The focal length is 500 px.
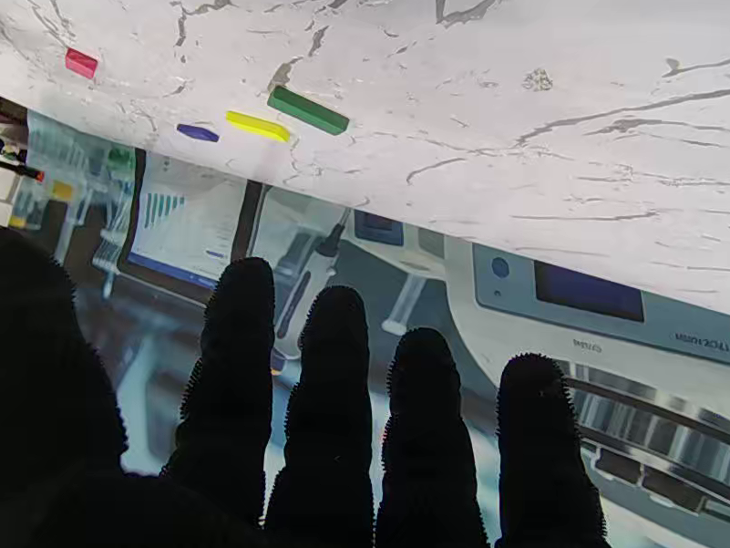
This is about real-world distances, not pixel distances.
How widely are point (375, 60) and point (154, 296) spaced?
94.7 centimetres

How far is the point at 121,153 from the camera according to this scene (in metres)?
1.087

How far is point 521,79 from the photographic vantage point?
0.161 meters

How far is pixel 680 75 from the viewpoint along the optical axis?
0.132 metres

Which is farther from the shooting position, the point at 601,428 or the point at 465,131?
the point at 601,428

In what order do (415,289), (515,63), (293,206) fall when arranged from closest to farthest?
(515,63)
(415,289)
(293,206)

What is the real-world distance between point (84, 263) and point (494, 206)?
1.030m

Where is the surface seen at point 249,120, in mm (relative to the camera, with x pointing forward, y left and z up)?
(344, 82, 107)

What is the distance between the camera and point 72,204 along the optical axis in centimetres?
109.4

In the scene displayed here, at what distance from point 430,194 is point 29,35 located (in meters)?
0.303

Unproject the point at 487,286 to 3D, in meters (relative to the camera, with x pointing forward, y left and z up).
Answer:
(0.721, -0.172, -0.018)

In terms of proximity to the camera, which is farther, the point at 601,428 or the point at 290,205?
the point at 290,205

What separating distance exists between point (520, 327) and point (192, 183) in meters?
0.701

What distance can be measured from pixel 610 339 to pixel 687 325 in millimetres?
84

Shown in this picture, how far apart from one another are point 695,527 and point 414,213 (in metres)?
0.462

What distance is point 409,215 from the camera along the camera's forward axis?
52.8cm

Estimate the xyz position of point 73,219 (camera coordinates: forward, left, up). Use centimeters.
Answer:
(109.6, 66.9, 12.5)

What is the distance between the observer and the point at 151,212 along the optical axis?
3.383ft

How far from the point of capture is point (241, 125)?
0.354 m

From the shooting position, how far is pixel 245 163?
0.571m

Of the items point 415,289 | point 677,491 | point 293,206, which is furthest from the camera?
point 293,206

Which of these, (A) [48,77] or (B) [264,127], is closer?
(B) [264,127]

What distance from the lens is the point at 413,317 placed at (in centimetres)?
75.5
